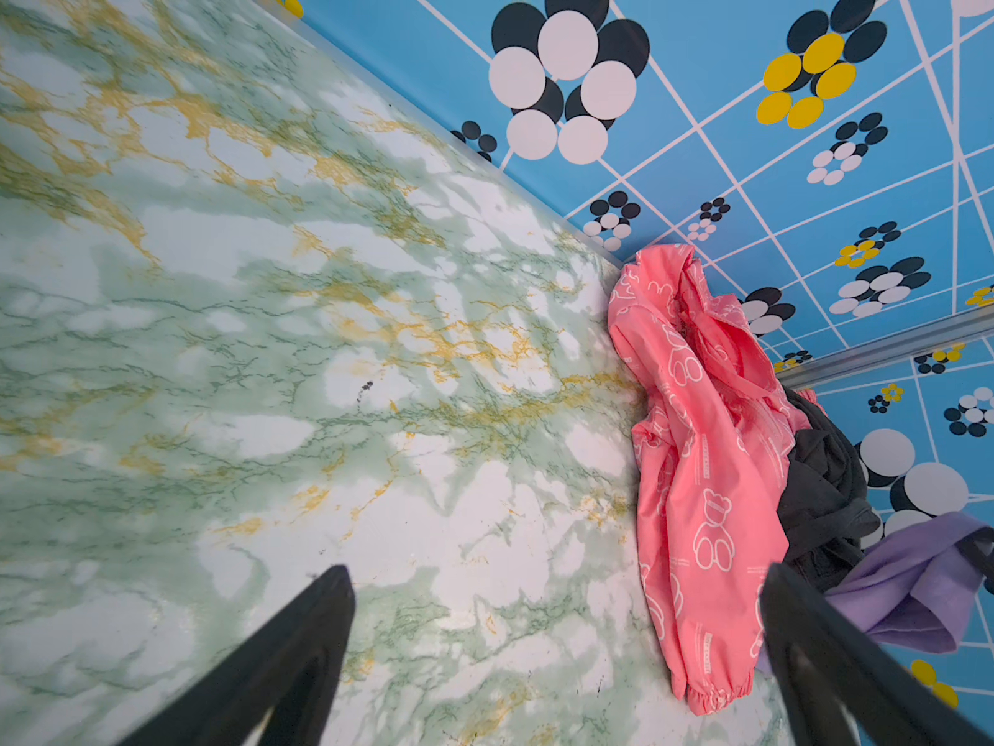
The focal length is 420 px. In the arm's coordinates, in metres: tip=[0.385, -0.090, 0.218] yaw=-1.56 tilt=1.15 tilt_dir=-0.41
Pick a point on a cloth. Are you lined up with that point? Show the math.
Cloth: at (713, 441)
Spot straight below the gripper: (293, 597)
Gap right in the picture ≈ 0.324 m
Gap up in the picture ≈ 0.128 m
Picture right, in the arm's axes = (cos(yaw), sin(yaw)) = (cos(-1.56), sin(-1.56)) = (0.011, -1.000)
Picture up, in the arm's axes = (-sin(yaw), cos(yaw)) = (1.000, 0.011)
Move = gap right × picture right + gap up × picture up = 0.324 × (0.011, -1.000) + 0.128 × (1.000, 0.011) = (0.132, -0.323) m
Goal = tip + move = (0.385, -0.090) + (0.132, -0.323) = (0.517, -0.413) m
Distance to move = √(0.132² + (-0.323)²) = 0.349 m
Lined up (within 0.02 m)? 0.349 ≥ 0.02, so no
